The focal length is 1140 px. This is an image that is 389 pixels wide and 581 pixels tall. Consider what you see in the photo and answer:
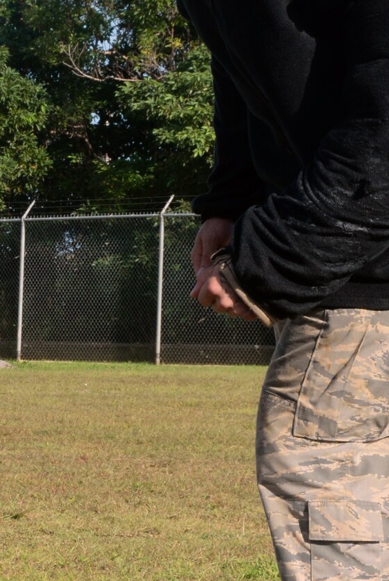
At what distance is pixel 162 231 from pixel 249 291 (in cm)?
1758

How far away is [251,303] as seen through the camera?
9.15 feet

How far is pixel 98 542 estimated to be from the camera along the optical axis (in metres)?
6.09

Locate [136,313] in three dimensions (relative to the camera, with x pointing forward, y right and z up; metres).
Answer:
(21.41, -1.09, -0.44)

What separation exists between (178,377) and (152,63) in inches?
425

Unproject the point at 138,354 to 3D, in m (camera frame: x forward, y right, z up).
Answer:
(21.26, -1.04, -1.20)

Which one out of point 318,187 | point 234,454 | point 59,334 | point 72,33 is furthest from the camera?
point 72,33

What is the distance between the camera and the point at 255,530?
6568 mm

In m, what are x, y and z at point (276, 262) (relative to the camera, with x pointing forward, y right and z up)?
(2.71, 0.19, 0.07)

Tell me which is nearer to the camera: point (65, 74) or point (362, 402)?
point (362, 402)

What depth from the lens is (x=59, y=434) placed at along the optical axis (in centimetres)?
1049

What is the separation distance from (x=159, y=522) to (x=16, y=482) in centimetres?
155

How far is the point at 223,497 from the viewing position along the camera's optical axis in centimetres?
756

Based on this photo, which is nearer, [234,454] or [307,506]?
[307,506]

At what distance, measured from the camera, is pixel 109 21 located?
27364 millimetres

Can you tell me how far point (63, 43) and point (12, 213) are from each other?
435 cm

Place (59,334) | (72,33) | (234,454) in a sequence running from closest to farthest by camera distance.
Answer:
(234,454) < (59,334) < (72,33)

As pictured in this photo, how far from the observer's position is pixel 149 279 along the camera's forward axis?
833 inches

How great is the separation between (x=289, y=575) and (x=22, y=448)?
6851mm

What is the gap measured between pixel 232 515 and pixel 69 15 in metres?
22.1

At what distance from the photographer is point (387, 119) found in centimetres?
262

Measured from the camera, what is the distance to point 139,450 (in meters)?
9.62

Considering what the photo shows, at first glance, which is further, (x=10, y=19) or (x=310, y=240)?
(x=10, y=19)
